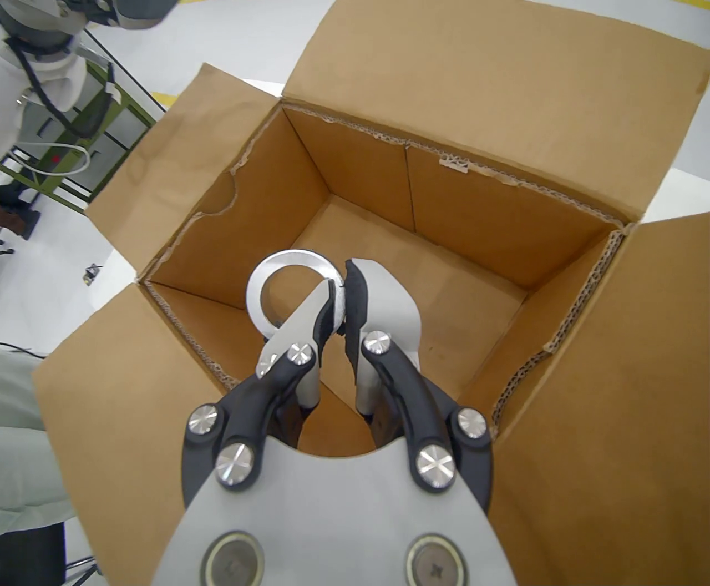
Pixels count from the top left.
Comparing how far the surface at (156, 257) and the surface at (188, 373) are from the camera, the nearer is the surface at (188, 373).
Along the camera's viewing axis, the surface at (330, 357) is 32 centimeters out.
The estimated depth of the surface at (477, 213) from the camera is 22 centimeters.
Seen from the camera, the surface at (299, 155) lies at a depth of 31 centimeters.
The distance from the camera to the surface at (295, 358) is 9 centimeters.
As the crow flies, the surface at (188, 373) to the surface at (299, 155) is 26 centimeters.
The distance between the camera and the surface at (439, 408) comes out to 7 centimeters.
